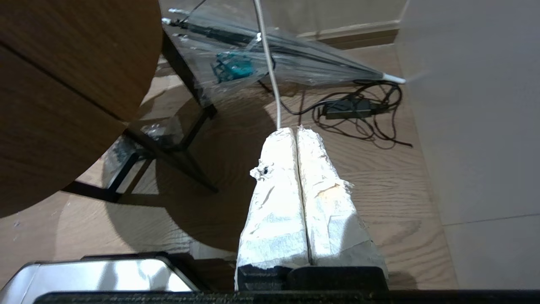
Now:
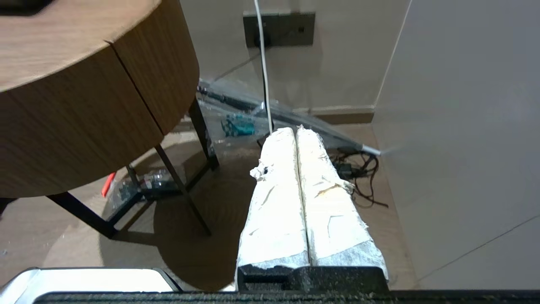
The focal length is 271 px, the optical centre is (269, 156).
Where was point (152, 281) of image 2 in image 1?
[157, 272]
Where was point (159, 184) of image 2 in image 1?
[155, 139]
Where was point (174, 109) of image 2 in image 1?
[130, 86]
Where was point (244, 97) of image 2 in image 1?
[235, 27]
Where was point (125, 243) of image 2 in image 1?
[132, 207]
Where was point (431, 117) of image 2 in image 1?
[486, 43]
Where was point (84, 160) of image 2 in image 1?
[19, 184]
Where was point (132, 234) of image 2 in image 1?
[136, 197]
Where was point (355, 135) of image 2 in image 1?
[373, 61]
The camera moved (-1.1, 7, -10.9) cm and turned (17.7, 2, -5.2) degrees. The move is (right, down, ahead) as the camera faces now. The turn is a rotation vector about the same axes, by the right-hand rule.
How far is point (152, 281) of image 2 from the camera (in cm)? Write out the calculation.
In image 1: (157, 272)
Lens distortion: small
Without the rotation = (157, 272) rotated by (-17.7, -2, 5.2) degrees = (104, 379)
Disparity in y = 379 - 281 = 98 px
Pixels from centre = 379 - 156 = 223 px
Depth = (focal length * move down - pixels from centre * move ahead) / disparity = (271 * 7 - 223 * (-10.9)) / 98 = (1897 - (-2430.7)) / 98 = 4327.7 / 98 = 44.2 cm
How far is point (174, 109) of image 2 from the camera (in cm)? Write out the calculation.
In image 1: (130, 86)
Lens distortion: small
Without the rotation = (130, 86) rotated by (-17.7, -2, 5.2) degrees = (126, 158)
Disparity in y = 158 - 109 = 49 px
Pixels from centre = 158 - 156 = 2 px
Depth = (focal length * move down - pixels from centre * move ahead) / disparity = (271 * 7 - 2 * (-10.9)) / 49 = (1897 - (-21.8)) / 49 = 1918.8 / 49 = 39.2 cm
